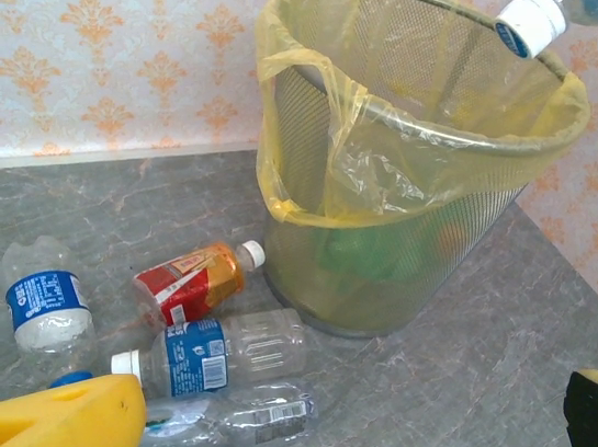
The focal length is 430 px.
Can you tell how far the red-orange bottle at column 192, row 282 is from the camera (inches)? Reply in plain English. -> Looking through the camera, the red-orange bottle at column 192, row 282 is about 15.8 in away.
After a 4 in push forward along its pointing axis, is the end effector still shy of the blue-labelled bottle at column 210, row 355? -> Yes
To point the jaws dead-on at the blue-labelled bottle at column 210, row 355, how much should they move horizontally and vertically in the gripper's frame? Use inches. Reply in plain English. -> In the gripper's frame, pointing the fingers straight at the blue-labelled bottle at column 210, row 355 calls for a shift of 4.6 in left and 6.8 in down.
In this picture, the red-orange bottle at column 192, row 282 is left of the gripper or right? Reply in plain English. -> The red-orange bottle at column 192, row 282 lies to the gripper's left.
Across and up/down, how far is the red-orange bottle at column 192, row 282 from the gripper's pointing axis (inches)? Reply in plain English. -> Aligning the claw with the red-orange bottle at column 192, row 282 in the tool frame takes 5.8 in left and 5.6 in down.
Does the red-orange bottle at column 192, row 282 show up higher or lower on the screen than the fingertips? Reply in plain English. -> The red-orange bottle at column 192, row 282 is higher in the image.
